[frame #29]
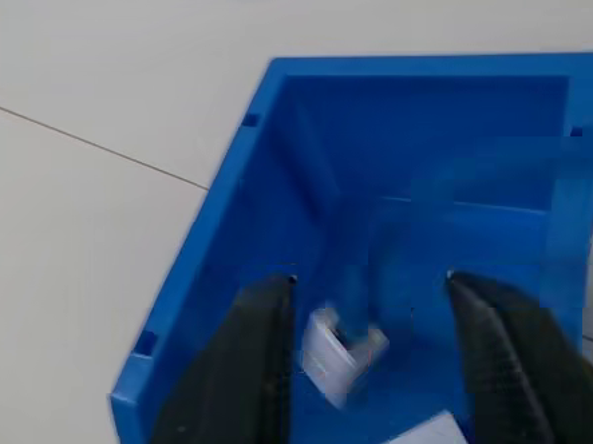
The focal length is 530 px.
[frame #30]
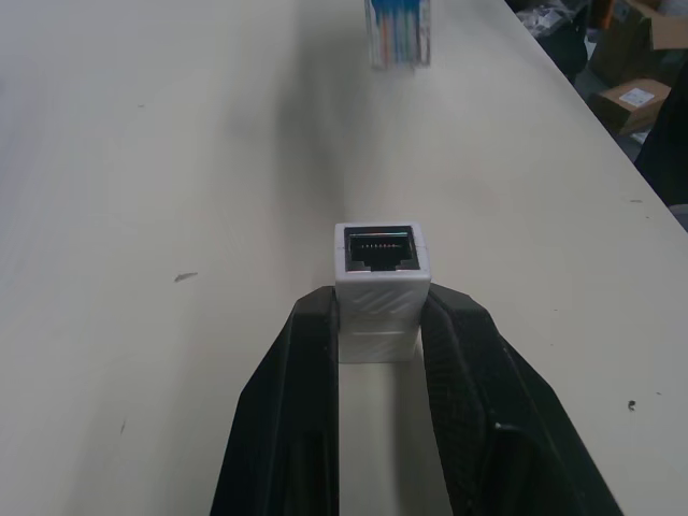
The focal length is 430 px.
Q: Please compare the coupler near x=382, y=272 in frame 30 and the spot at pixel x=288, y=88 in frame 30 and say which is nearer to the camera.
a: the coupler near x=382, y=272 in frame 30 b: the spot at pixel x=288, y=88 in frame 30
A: a
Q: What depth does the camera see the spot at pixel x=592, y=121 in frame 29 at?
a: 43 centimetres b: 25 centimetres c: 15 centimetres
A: c
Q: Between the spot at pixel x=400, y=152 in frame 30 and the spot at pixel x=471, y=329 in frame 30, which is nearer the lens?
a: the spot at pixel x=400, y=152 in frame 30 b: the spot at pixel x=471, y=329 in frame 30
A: b
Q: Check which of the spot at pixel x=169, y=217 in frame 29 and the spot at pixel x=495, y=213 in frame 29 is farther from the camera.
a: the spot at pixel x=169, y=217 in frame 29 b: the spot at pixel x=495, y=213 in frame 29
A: a
